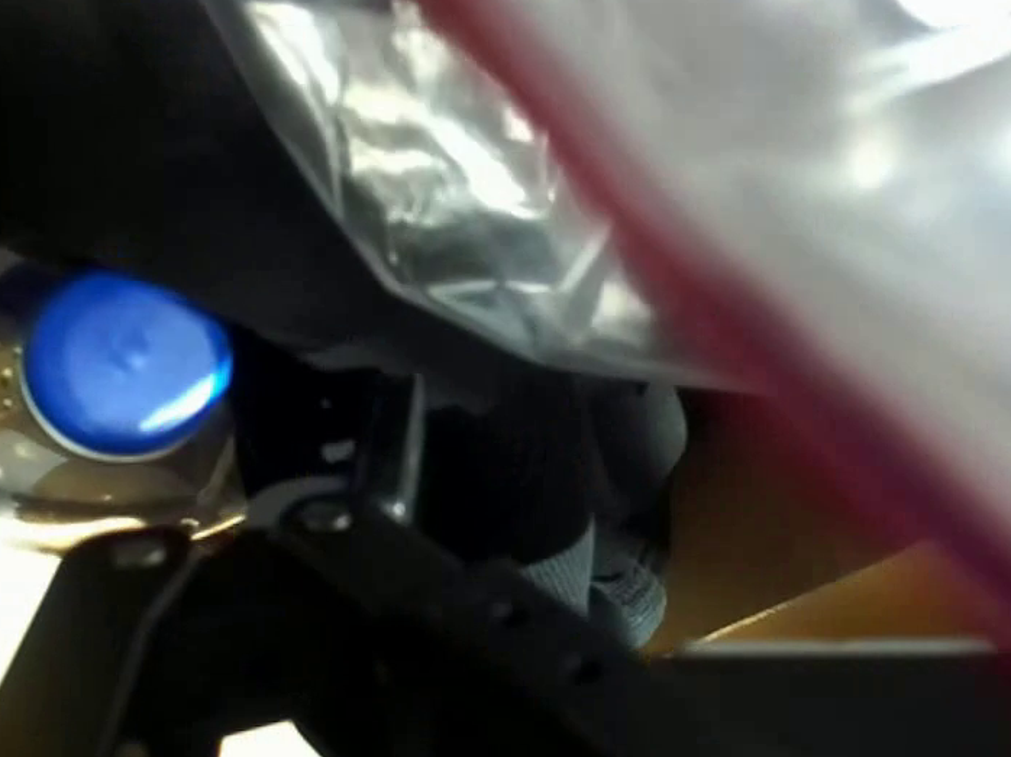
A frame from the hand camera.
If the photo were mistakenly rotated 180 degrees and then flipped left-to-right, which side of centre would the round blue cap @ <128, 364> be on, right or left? Left
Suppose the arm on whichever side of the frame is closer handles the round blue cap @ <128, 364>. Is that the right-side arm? No
